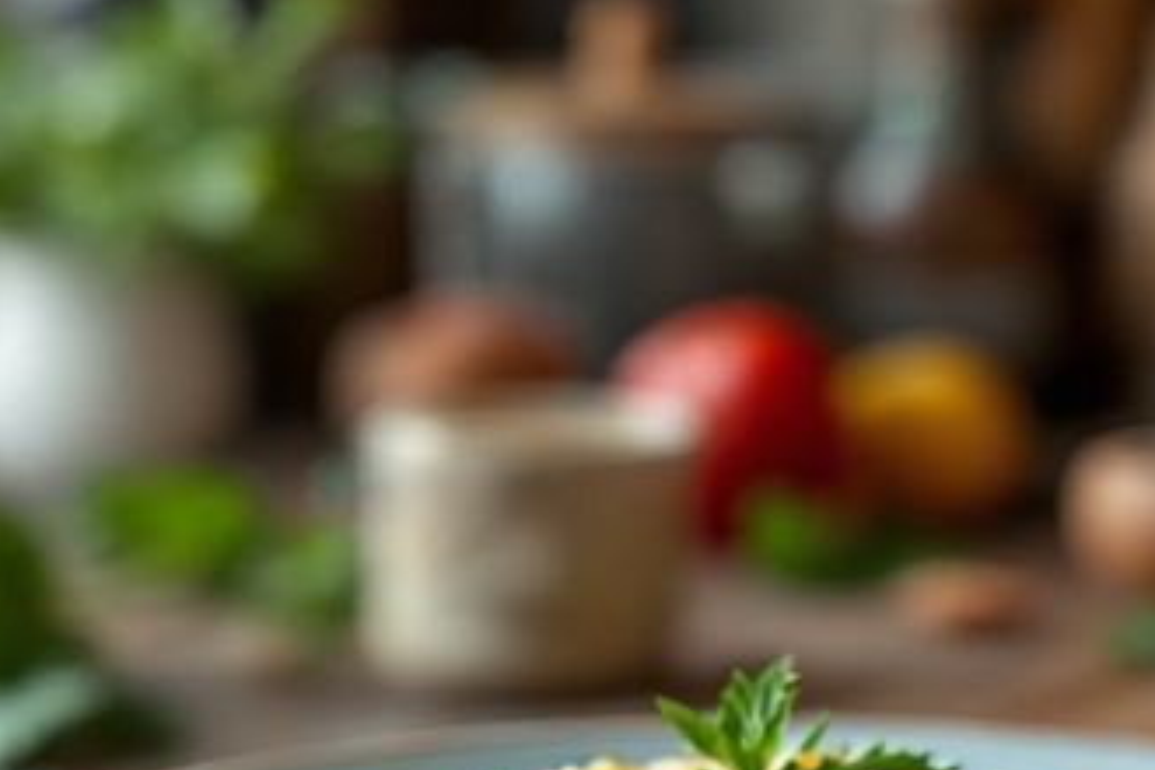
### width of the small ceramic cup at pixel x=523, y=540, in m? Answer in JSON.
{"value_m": 0.082}

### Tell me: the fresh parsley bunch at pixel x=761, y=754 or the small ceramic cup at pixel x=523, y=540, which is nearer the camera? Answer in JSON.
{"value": "fresh parsley bunch"}

